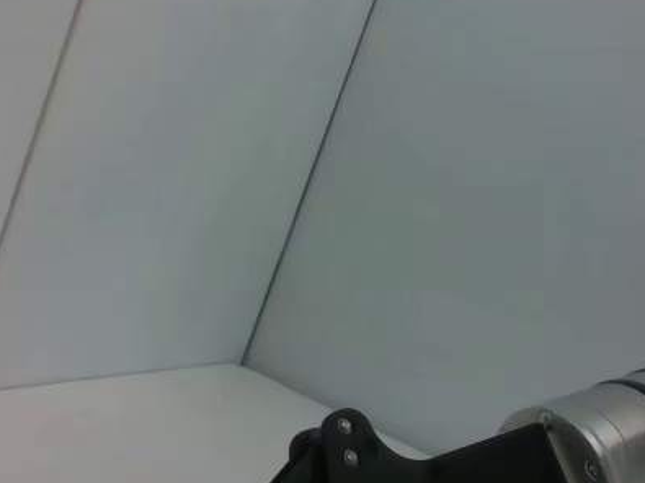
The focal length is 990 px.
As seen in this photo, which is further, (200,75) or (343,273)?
(343,273)

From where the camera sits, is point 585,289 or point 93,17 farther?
point 585,289

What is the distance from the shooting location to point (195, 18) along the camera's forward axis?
0.687 meters

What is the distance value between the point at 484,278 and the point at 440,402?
0.119 meters

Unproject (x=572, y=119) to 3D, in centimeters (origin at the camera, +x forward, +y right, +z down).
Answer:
(85.9, 21.4, -10.4)

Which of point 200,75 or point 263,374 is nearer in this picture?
point 200,75

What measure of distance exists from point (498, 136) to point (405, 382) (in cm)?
23.8

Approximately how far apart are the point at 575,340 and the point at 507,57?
25.4 cm

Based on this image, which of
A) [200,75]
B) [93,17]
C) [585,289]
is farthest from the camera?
[585,289]

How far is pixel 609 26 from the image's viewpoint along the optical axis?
2.790ft

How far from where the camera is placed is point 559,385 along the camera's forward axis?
0.858m

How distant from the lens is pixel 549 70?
2.845 feet

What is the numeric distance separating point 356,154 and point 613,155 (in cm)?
22.9

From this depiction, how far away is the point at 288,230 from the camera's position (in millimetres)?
946

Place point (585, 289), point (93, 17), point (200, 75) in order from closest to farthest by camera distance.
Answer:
point (93, 17)
point (200, 75)
point (585, 289)

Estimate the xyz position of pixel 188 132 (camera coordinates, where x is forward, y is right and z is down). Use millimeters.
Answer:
(732, -98, -80)

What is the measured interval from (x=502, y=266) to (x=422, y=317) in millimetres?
86

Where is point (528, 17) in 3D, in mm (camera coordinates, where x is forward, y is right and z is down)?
(875, 179, -195)

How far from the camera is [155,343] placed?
801mm

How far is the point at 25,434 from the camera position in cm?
59.3

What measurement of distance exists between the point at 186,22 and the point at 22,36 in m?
0.154

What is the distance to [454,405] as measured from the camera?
889mm

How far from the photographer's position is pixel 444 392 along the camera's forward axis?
89.2cm
